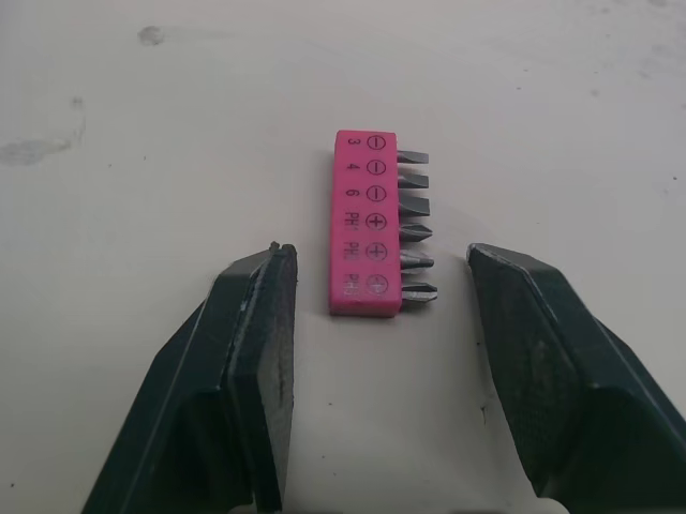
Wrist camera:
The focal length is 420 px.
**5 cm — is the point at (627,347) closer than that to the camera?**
no

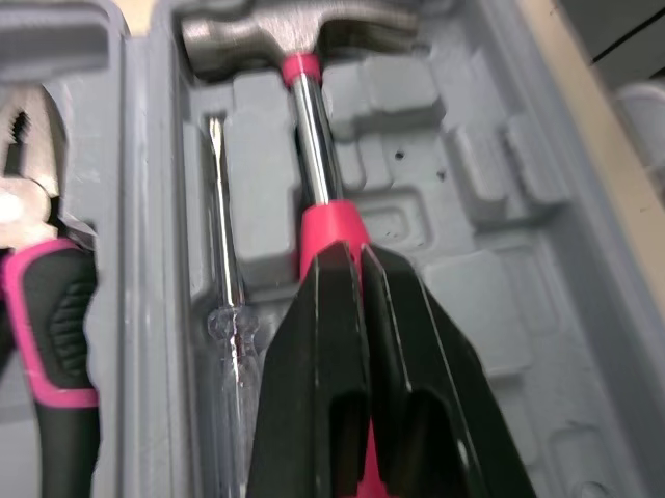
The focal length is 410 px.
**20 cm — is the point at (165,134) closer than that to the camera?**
yes

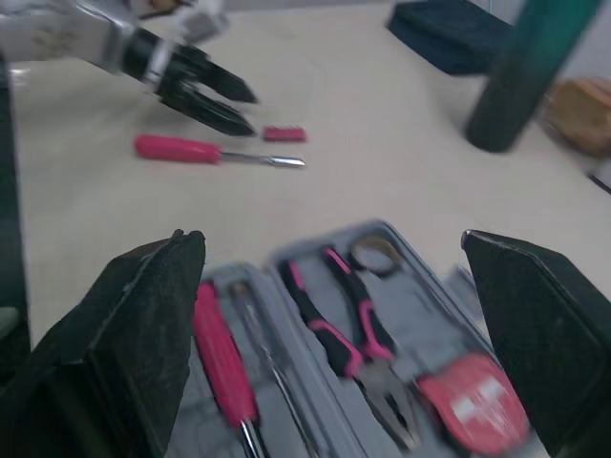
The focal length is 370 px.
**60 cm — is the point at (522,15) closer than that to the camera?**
yes

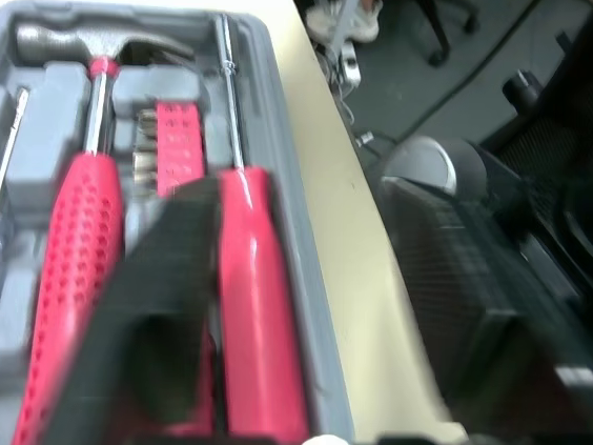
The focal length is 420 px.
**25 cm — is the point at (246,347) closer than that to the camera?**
yes

